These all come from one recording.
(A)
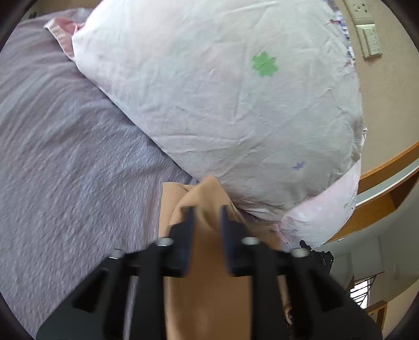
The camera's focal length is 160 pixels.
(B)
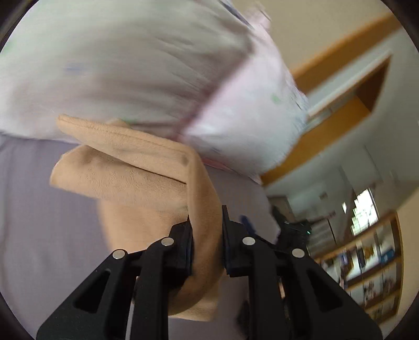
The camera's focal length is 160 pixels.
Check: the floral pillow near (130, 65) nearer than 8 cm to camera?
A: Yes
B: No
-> B
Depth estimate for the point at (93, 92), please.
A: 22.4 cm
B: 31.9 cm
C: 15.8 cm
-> C
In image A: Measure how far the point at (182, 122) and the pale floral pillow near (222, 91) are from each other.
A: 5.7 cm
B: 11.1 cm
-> A
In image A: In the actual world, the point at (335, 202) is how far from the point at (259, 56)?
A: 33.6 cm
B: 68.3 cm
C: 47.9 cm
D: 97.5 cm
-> C
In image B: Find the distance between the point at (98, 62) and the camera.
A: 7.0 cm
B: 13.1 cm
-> B
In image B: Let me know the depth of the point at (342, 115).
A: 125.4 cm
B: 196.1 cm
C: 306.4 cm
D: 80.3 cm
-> A
